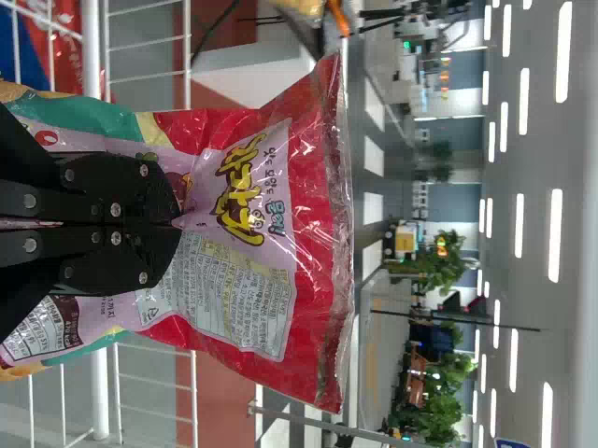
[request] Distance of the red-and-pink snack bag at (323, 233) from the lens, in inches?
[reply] 6.7 in
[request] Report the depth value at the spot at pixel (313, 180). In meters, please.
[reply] 0.170 m
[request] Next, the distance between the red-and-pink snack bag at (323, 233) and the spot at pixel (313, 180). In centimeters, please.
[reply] 2.5 cm
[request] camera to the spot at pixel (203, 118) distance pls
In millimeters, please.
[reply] 204 mm
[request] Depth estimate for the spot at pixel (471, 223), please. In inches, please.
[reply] 261.7 in
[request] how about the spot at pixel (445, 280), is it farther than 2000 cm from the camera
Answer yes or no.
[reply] no
